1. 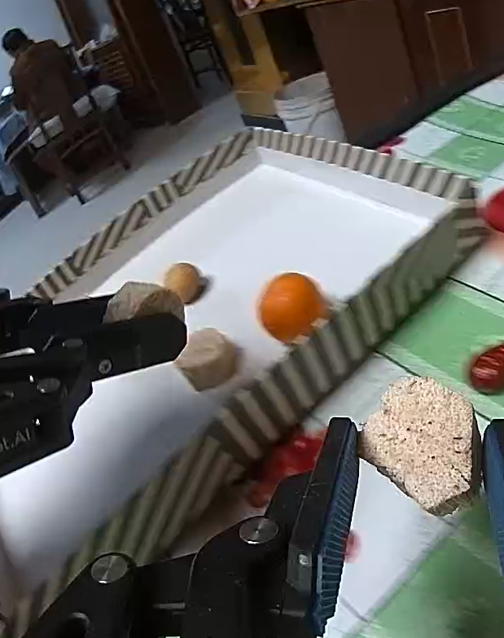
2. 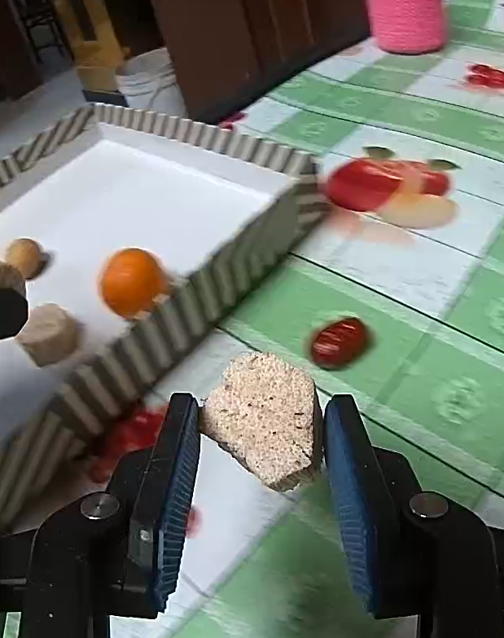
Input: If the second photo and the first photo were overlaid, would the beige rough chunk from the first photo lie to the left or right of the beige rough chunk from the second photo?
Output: right
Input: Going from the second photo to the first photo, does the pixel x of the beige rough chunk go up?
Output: yes
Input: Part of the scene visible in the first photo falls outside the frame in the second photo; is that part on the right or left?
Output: left
